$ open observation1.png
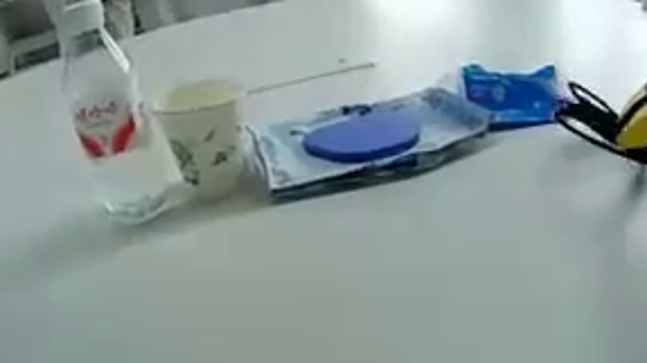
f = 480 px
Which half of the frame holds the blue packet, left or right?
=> right
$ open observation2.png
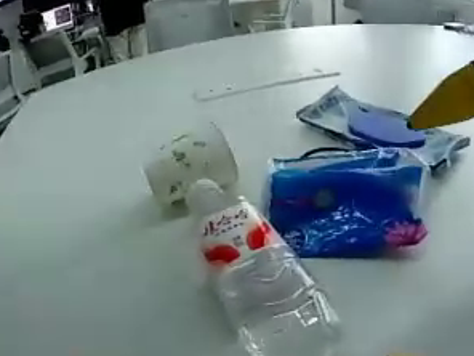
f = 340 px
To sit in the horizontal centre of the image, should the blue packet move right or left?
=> left
